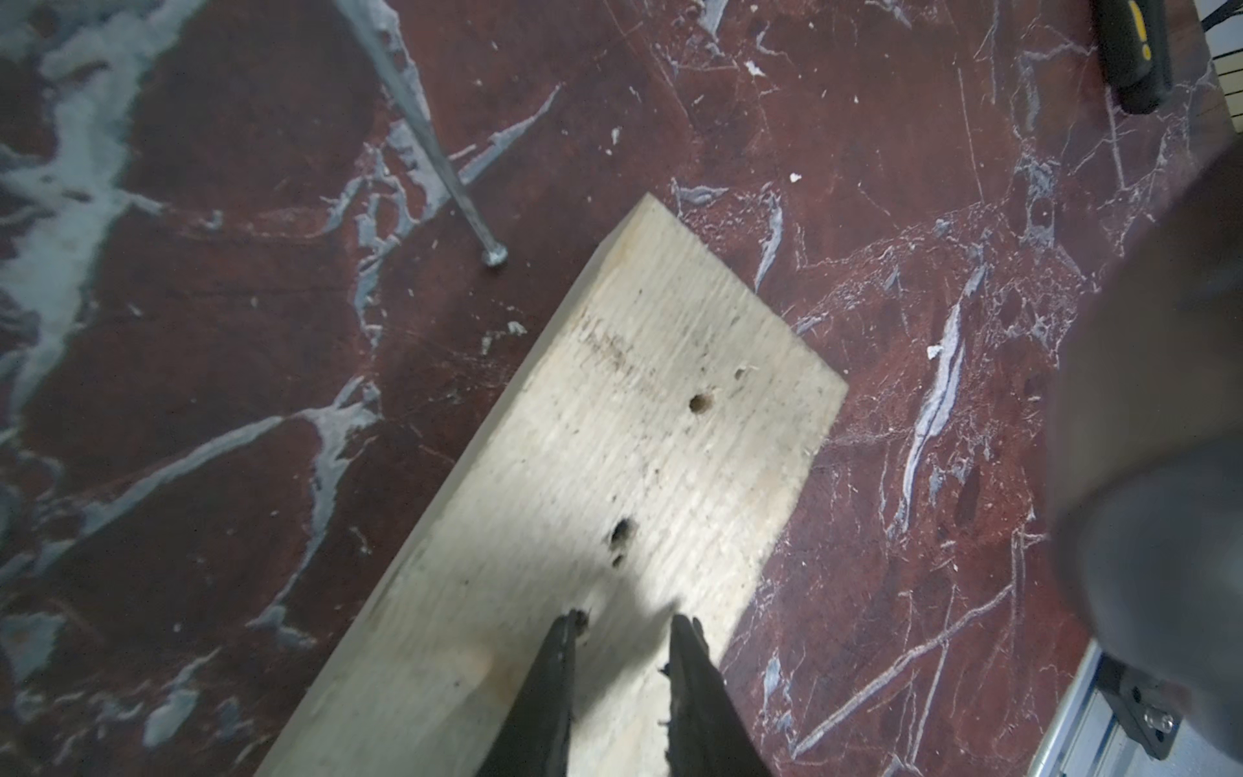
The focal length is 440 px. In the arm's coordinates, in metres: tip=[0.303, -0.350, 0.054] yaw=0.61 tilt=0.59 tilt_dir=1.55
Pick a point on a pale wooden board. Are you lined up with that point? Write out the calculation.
Pale wooden board: pixel (593, 449)
Where the gripper would land: (610, 617)
Gap right in the image ≈ -0.004 m
Gap up in the image ≈ 0.037 m
Image right, in the arm's axes = (cos(yaw), sin(yaw)) = (cos(0.61), sin(0.61)) = (0.820, 0.573)
Image up, in the arm's axes = (-sin(yaw), cos(yaw)) = (-0.573, 0.820)
Move = gap right · image right + gap up · image up = -0.004 · (0.820, 0.573) + 0.037 · (-0.573, 0.820) = (-0.024, 0.028) m
New position = tip + move = (0.303, -0.350) + (-0.024, 0.028) = (0.279, -0.322) m
Length of the move = √((-0.024)² + 0.028²) = 0.037 m
Lined up (within 0.02 m)? 0.037 ≥ 0.02, so no
